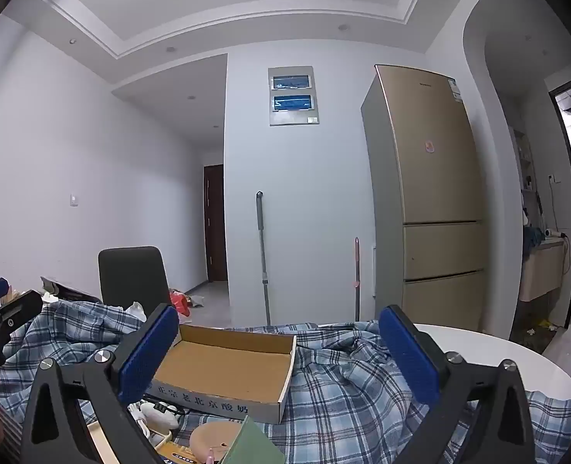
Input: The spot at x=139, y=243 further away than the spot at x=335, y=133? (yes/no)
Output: yes
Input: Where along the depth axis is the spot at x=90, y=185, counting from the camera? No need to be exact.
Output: 1.5 meters
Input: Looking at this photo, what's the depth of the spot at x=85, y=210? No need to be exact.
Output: 1.5 meters
